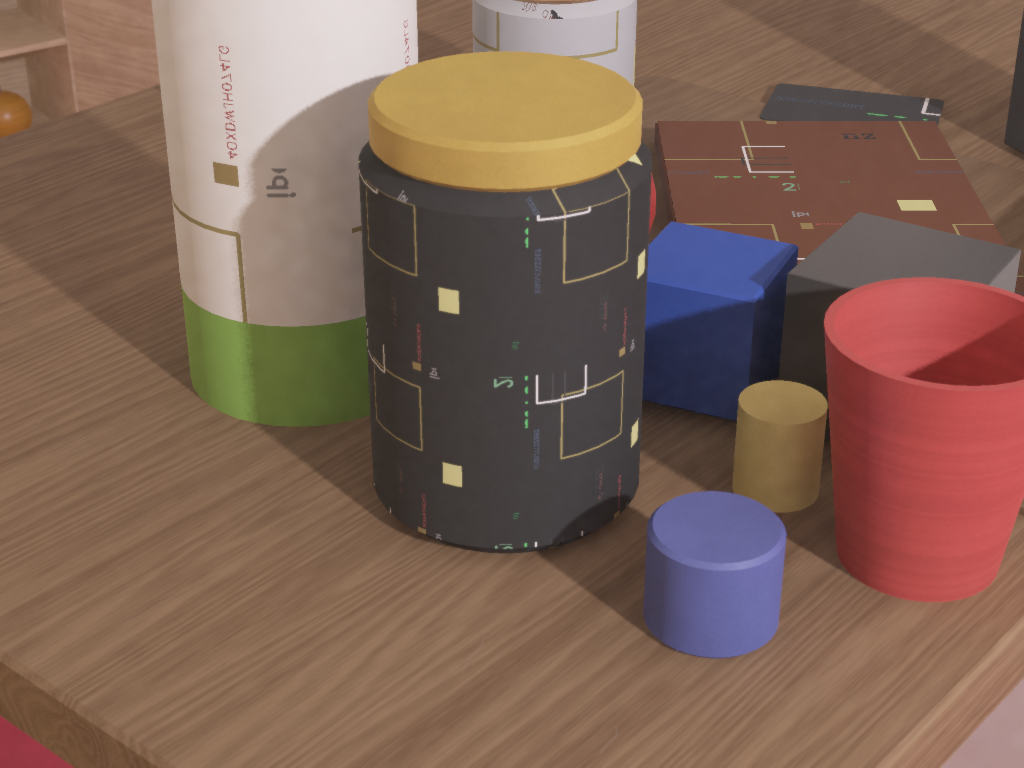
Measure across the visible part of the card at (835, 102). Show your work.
Physical span ≈ 8.8 cm
Opposite edges: (768, 101), (942, 106)
Span in pixels = sqrt((942 - 768)^2 + (106 - 101)^2) = 174 px
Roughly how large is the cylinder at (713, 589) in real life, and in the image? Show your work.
Physical span ≈ 4.9 cm
Opposite edges: (710, 657), (718, 491)
Span in pixels = sqrt((718 - 710)^2 + (657 - 491)^2) = 166 px
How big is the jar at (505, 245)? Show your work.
Physical span ≈ 15.6 cm
Opposite edges: (505, 51), (505, 553)
Span in pixels = 553 - 51 = 502 px
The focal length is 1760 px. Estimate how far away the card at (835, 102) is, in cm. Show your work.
Distance from the camera = focal length * physical span / span in pixels = 1760 * 8.8 / 174 = 89.0 cm
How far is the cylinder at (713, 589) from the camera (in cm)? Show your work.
Distance from the camera = focal length * physical span / span in pixels = 1760 * 4.9 / 166 = 52.0 cm
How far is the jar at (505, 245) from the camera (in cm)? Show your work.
Distance from the camera = focal length * physical span / span in pixels = 1760 * 15.6 / 502 = 54.7 cm
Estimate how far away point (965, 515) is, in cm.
51.1
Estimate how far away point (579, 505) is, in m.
0.545
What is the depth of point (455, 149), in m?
0.487
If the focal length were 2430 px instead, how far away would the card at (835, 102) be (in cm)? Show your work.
Distance from the camera = focal length * physical span / span in pixels = 2430 * 8.8 / 174 = 122.9 cm
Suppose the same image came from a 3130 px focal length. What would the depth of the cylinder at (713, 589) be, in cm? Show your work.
Distance from the camera = focal length * physical span / span in pixels = 3130 * 4.9 / 166 = 92.4 cm
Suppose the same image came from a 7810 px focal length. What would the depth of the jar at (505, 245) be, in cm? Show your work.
Distance from the camera = focal length * physical span / span in pixels = 7810 * 15.6 / 502 = 242.7 cm
